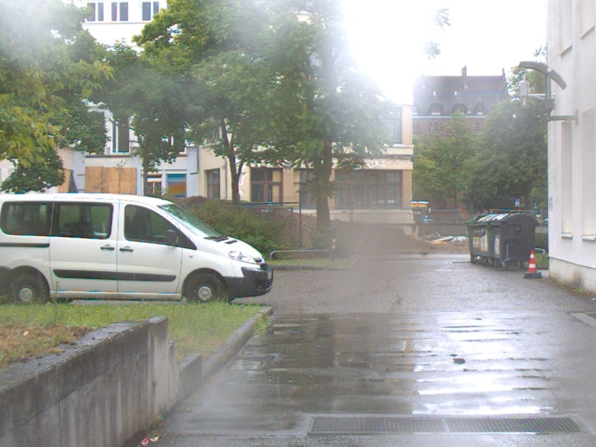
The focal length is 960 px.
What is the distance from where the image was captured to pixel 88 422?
18.2 ft

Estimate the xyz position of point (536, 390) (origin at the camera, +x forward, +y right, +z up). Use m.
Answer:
(8.70, 2.18, -1.46)

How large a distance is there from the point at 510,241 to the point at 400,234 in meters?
27.7

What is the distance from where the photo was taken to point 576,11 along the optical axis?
18.6 m

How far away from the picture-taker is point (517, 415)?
299 inches

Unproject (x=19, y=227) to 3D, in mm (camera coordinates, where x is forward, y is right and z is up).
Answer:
(16351, -4649, -67)

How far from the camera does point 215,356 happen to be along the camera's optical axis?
10.5 meters

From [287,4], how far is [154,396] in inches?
1066

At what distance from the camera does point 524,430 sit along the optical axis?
706cm

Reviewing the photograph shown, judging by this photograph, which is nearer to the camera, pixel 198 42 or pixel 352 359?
pixel 352 359

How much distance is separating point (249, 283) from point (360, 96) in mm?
19264

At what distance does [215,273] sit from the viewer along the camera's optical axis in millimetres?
16114

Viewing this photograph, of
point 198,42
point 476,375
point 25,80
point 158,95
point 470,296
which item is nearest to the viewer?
point 476,375

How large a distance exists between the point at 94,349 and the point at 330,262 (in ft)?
74.3

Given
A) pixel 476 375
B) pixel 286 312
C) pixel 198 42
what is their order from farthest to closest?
pixel 198 42
pixel 286 312
pixel 476 375

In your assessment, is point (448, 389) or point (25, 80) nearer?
point (448, 389)

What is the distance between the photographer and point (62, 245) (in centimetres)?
1617

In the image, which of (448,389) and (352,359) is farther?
(352,359)

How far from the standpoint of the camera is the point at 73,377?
208 inches

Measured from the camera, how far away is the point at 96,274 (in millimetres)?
16107

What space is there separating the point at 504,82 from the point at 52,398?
238 feet

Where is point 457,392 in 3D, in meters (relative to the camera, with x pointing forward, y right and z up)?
(8.71, 1.45, -1.46)

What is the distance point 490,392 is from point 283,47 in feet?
77.8
